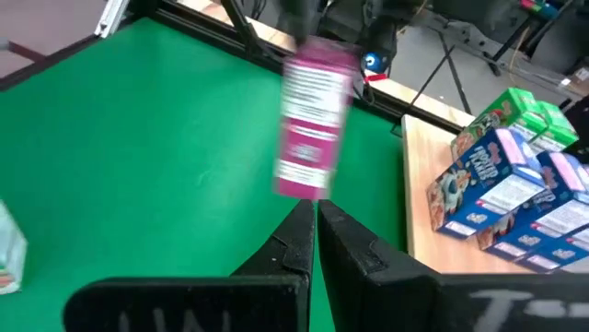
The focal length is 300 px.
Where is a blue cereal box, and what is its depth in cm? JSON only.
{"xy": [491, 180], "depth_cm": 30.2}
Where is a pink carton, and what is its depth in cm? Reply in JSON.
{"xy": [319, 69], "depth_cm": 19.4}
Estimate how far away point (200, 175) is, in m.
0.367
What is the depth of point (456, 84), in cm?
300.2
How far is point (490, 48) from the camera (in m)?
3.773
